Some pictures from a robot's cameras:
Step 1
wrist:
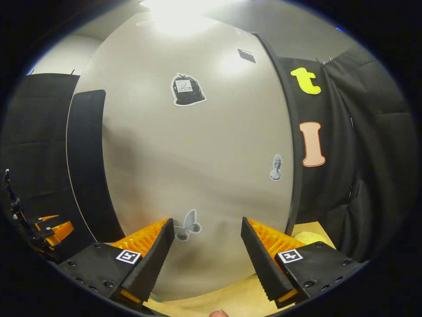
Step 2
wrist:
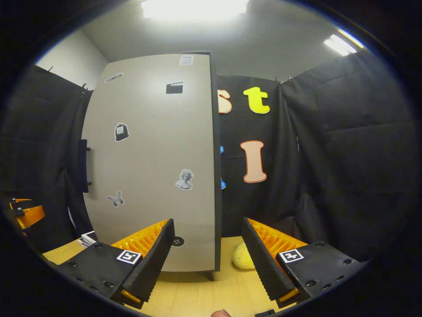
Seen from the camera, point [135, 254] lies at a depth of six centimetres.
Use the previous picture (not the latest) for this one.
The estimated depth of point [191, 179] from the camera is sixteen centimetres.
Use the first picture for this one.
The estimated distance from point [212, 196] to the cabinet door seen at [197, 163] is five centimetres.
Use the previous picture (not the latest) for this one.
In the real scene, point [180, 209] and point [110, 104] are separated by seventeen centimetres, point to point.
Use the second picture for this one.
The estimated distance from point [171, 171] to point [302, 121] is eighty-three centimetres.
